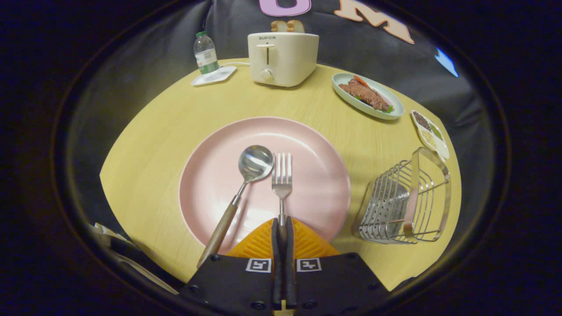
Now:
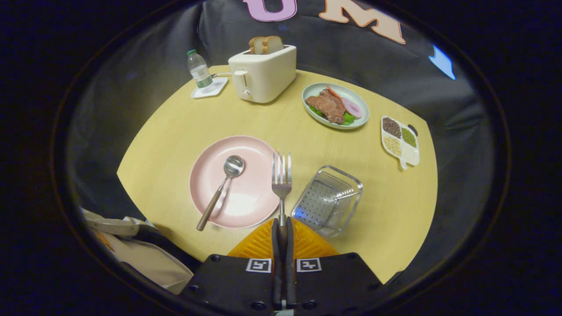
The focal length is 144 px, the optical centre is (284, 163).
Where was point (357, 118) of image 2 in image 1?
[392, 109]
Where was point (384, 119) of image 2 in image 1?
[414, 113]
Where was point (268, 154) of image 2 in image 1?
[311, 143]
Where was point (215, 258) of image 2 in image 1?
on the gripper
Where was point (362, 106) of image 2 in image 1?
[391, 99]
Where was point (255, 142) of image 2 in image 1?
[289, 127]
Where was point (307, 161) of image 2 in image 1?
[359, 155]
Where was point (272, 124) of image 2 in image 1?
[303, 109]
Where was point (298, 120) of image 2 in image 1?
[334, 107]
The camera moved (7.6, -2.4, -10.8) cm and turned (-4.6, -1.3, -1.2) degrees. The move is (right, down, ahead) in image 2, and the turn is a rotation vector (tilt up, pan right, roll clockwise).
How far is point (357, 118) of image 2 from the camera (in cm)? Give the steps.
In image 1: (392, 109)
Lens distortion: too large to triangulate
Depth: about 35.1 cm
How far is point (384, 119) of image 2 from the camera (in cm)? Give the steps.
In image 1: (414, 113)
Lens distortion: too large to triangulate
Depth: about 34.5 cm
